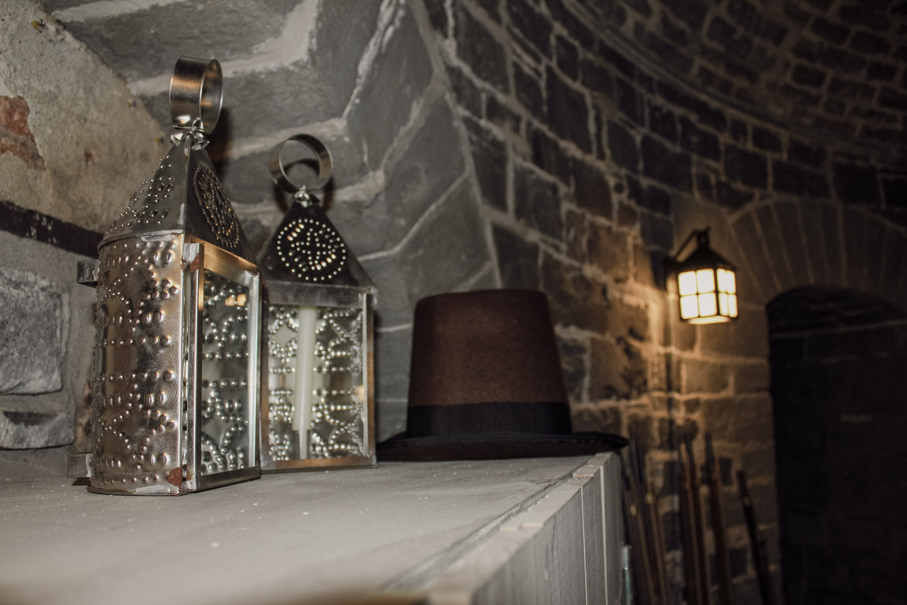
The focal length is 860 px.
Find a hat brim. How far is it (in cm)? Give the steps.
Location: (497, 445)
Edges: (377, 449), (628, 442)
Size in pixels = √((628 - 377)² + (449 - 442)²) = 251 px
Real size ≈ 28.0 cm
Depth = focal length · real size / size in pixels = 860 · 28.0 / 251 = 95.9 cm
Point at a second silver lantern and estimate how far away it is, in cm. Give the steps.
Location: (314, 338)
Edges: (303, 134), (322, 466)
Size in pixels = √((322 - 303)² + (466 - 134)²) = 333 px
Real size ≈ 37.0 cm
Depth = focal length · real size / size in pixels = 860 · 37.0 / 333 = 95.6 cm
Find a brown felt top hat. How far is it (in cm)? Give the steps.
Location: (487, 384)
Edges: (413, 331), (594, 453)
Size in pixels = √((594 - 413)² + (453 - 331)²) = 218 px
Real size ≈ 27.1 cm
Depth = focal length · real size / size in pixels = 860 · 27.1 / 218 = 106.9 cm
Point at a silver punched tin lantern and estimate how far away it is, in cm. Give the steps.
Location: (176, 322)
Edges: (165, 493), (190, 57)
Size in pixels = √((190 - 165)² + (493 - 57)²) = 437 px
Real size ≈ 37.9 cm
Depth = focal length · real size / size in pixels = 860 · 37.9 / 437 = 74.6 cm
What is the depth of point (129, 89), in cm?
103.6
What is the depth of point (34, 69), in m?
0.908
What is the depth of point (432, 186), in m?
1.218
